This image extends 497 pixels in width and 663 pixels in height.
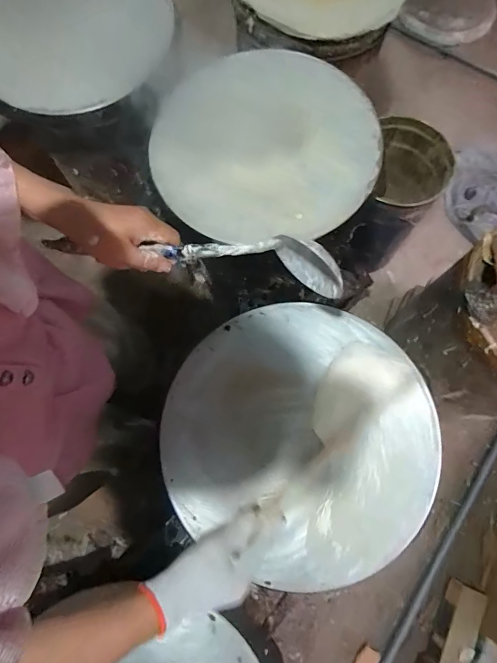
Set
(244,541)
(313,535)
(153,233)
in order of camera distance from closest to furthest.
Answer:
(153,233)
(244,541)
(313,535)

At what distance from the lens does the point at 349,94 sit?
67.9cm

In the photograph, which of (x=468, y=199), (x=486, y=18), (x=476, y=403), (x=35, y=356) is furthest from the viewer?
(x=486, y=18)

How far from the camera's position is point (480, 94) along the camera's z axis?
172.1cm

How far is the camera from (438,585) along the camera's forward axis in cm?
118.5

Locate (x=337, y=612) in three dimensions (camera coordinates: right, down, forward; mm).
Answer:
(265, 834, 1171)

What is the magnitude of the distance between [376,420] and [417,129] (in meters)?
0.95

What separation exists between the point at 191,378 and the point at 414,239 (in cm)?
124.1

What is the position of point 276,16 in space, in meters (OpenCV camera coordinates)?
(0.056, -0.625, 0.785)

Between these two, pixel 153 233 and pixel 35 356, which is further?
pixel 153 233

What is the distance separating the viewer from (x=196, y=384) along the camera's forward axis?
59.5 cm

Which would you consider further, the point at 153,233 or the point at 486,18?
the point at 486,18

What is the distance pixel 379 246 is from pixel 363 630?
1.16 m

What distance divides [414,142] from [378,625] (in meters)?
1.42

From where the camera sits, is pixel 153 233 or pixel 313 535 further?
pixel 313 535

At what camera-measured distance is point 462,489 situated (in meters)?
1.28

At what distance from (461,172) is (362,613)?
5.166ft

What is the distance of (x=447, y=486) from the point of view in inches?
50.72

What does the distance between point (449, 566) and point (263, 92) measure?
1371 millimetres

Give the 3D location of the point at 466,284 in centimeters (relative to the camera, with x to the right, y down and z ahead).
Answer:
(39.2, -8.4, 71.2)

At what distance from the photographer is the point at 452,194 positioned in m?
1.53

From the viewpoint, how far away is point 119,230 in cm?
40.5

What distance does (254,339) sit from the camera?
60.5cm
